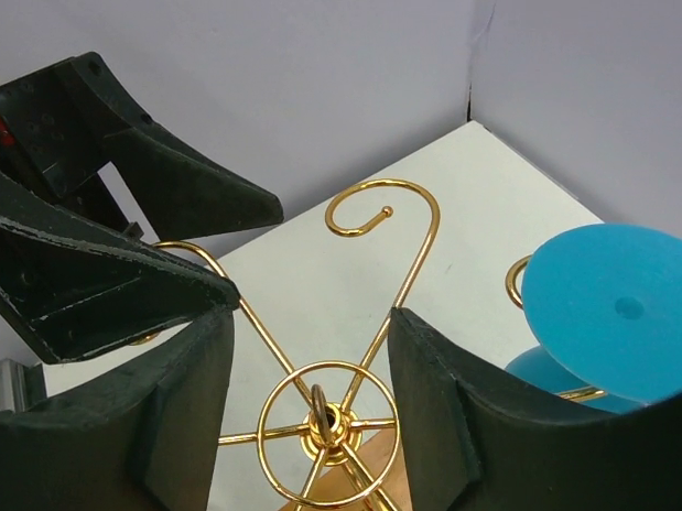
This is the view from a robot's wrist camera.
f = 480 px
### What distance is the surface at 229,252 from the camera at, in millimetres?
663

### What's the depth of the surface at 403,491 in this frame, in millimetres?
443

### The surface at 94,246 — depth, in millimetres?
165

